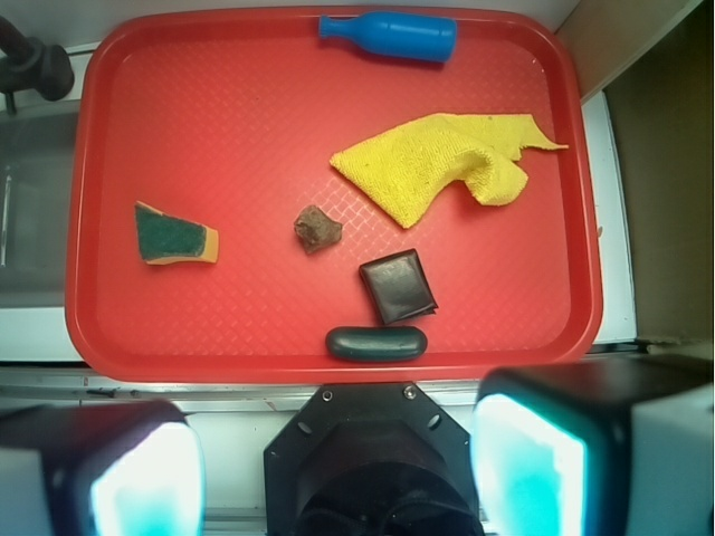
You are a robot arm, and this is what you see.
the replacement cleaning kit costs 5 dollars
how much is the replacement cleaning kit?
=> 5 dollars
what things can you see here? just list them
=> red tray, blue bottle, yellow cloth, sponge, brown lump, dark folded square, dark green rounded object
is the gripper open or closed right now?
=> it's open
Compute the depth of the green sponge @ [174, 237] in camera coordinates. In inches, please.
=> 10.1 in.
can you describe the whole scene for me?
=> a red tray with a few scattered items sits in front of an open gripper with glowing fingertips. on it are a blue bottle-shaped object, a crumpled yellow cloth, a sponge with a green scrubby side, a brown lump, a dark folded square and a dark green rounded object. there's a grey basin with a dark fitting at the left edge.
